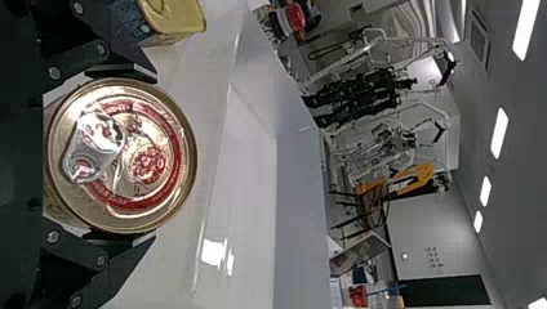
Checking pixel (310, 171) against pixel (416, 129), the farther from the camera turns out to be pixel (416, 129).
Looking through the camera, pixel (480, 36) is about 14 ft away.
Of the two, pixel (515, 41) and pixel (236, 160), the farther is pixel (515, 41).
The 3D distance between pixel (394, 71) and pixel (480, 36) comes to 8 ft.
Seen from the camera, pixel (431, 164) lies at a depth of 18 ft.
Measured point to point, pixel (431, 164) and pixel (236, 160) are 20 ft apart.
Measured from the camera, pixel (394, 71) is 9 ft away.
